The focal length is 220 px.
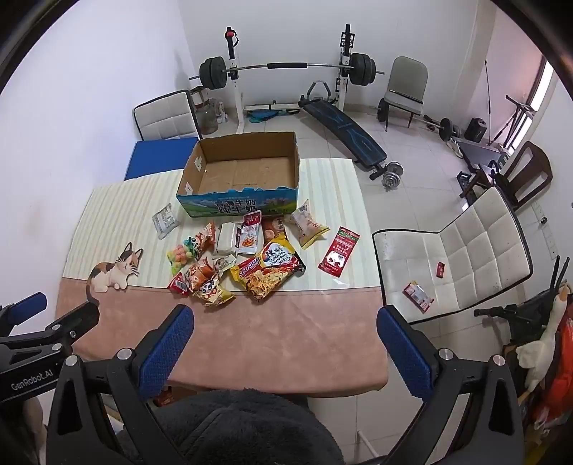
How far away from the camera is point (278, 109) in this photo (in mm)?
2020

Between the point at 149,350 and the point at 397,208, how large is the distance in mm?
1685

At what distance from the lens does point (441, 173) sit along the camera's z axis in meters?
1.658

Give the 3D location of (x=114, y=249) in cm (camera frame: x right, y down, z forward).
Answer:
(-59.2, 2.9, 59.9)

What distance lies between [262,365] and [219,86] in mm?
2015

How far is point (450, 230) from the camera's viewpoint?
811 millimetres

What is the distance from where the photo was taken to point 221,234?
1.870ft

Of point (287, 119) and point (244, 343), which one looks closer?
point (244, 343)

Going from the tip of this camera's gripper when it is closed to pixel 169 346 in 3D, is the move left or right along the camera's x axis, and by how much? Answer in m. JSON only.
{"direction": "left", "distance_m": 0.058}

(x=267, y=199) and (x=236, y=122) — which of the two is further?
(x=236, y=122)

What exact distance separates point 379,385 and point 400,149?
2.069m

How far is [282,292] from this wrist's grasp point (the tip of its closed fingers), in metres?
0.397

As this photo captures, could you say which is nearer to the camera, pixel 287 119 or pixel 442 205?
pixel 442 205

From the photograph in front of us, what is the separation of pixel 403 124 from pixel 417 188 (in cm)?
103.5

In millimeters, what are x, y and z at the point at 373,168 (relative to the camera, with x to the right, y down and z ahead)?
(746, -617, 1682)

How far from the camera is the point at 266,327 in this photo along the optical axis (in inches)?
18.83

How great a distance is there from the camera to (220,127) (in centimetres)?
207.4

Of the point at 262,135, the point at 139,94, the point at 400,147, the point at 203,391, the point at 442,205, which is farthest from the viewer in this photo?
the point at 400,147

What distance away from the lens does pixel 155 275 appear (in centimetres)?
55.3

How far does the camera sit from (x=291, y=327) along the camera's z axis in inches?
18.78

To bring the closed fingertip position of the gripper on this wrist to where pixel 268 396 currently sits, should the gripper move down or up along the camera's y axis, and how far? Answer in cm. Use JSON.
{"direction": "down", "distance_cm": 24.1}

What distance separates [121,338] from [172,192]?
517 mm

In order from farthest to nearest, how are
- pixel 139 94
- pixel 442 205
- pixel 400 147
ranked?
pixel 400 147 → pixel 442 205 → pixel 139 94

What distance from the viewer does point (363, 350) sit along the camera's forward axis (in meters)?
0.441

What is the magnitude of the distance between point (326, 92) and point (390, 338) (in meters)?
2.379

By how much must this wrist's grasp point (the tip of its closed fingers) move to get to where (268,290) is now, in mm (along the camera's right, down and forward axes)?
(-39, 75, 362)

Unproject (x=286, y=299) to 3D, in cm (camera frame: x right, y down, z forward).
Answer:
(0.4, 13.6, 50.9)
